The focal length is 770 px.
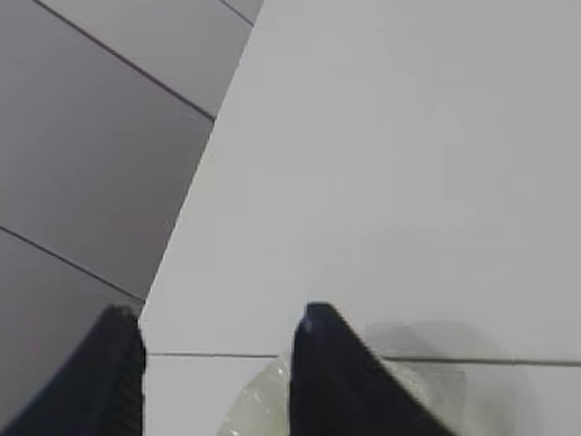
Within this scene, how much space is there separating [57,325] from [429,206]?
91.3 centimetres

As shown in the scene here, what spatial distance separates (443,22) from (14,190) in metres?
0.881

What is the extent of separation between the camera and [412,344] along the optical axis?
0.583 meters

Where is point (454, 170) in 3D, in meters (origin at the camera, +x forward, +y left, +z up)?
(0.641, -0.133, 0.039)

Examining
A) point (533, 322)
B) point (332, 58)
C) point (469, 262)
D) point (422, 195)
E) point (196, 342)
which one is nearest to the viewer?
point (533, 322)

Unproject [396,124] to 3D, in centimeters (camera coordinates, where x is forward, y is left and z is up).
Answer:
(73.1, -10.0, 8.8)

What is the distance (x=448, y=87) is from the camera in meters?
0.703

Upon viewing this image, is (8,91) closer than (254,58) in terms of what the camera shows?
No

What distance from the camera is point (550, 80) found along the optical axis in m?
0.611

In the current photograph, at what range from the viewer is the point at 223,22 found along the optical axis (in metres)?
1.341

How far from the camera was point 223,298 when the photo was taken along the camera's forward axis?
809 millimetres

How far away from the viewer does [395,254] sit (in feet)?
2.112

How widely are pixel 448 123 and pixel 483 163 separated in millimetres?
70

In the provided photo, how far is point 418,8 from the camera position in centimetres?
80.2

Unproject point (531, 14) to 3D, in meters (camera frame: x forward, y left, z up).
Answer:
(0.667, -0.203, 0.172)

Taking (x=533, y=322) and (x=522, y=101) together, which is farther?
(x=522, y=101)

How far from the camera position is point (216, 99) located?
62.71 inches

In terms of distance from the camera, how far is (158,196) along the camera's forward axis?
5.054 ft

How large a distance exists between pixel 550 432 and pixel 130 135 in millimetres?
1182

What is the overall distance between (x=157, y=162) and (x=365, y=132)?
2.821ft

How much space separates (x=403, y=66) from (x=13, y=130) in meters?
0.849

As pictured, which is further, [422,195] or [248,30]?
[248,30]

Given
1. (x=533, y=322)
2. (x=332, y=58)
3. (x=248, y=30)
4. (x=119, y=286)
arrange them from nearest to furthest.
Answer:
(x=533, y=322)
(x=332, y=58)
(x=248, y=30)
(x=119, y=286)
